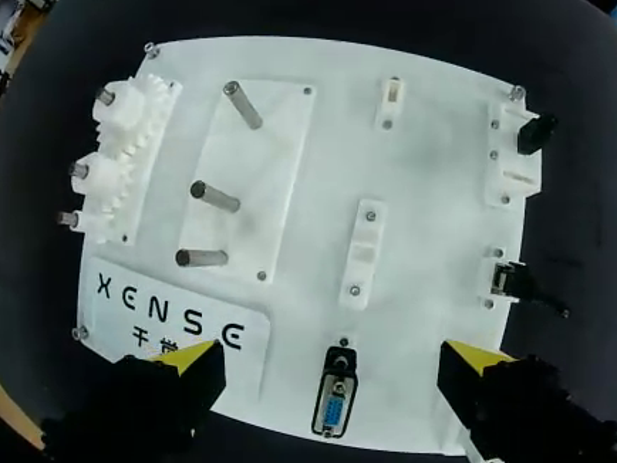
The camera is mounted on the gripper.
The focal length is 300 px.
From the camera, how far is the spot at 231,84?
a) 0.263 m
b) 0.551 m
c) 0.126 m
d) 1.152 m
c)

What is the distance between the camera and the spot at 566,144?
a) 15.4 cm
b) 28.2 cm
a)

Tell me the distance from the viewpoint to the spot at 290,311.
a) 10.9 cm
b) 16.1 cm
b)

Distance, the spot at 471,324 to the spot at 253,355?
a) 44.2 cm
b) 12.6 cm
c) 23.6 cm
b)

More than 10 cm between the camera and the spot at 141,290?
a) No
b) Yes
b)

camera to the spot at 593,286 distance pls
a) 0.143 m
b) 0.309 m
a)

